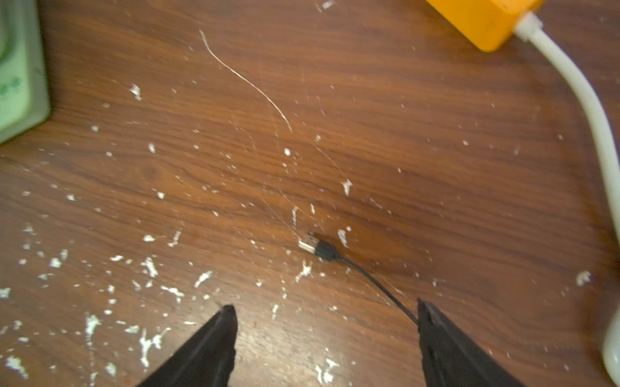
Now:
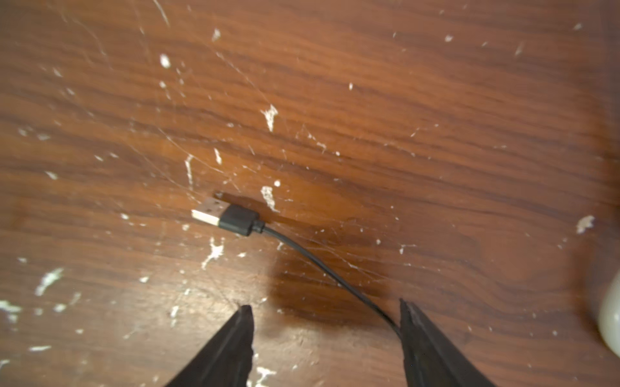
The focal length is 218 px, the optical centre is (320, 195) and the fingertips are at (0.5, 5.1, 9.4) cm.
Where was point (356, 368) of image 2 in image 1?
[400, 372]
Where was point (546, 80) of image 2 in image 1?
[540, 171]
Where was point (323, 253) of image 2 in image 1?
[378, 278]
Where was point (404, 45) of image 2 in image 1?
[435, 146]
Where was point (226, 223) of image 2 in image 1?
[319, 251]
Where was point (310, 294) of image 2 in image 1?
[367, 308]
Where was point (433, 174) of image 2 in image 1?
[457, 230]
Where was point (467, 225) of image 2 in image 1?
[484, 269]
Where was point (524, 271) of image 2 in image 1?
[534, 310]
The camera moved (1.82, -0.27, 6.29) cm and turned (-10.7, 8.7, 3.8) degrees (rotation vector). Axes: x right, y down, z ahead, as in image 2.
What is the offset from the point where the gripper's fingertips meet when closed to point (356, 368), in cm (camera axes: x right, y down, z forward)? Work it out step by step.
Same point in image 1: (400, 372)
Lens distortion: small
Corrected for the turn = (400, 372) rotated by (10.7, -8.7, -3.8) degrees = (366, 304)
Shift in y = 304 - 368 = -64 px
Pixels from centre = 304 - 195 = 109 px
Depth = (focal length · move down - pixels from centre · move ahead) / shift = (218 · (-0.27) - 109 · 6.29) / (-64) = (-58.86 - 685.61) / (-64) = -744.47 / (-64) = 11.6 cm
Right of the camera ≈ 1.9 cm
Down from the camera ≈ 8.7 cm
From the fingertips = (right, down, depth) - fingertips = (1.9, 8.7, 11.6) - (0.5, 5.1, 9.4) = (1.4, 3.6, 2.2) cm
Would the fingertips close on that exact spot? no
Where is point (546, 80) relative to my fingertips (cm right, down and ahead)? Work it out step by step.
Same point in image 1: (540, 171)
Lens distortion: small
Corrected for the turn = (540, 171) rotated by (10.7, -8.7, -3.8) degrees = (486, 122)
Shift in x = 486 - 546 = -60 px
Pixels from centre = 486 - 320 = 166 px
Depth = (focal length · move right - pixels from centre · move ahead) / shift = (218 · 1.82 - 166 · 6.29) / (-60) = (396.76 - 1044.14) / (-60) = -647.38 / (-60) = 10.8 cm
Right of the camera ≈ 11.3 cm
Down from the camera ≈ -5.3 cm
From the fingertips = (right, down, depth) - fingertips = (11.3, -5.3, 10.8) - (0.5, 5.1, 9.4) = (10.8, -10.4, 1.4) cm
Would the fingertips close on that exact spot? no
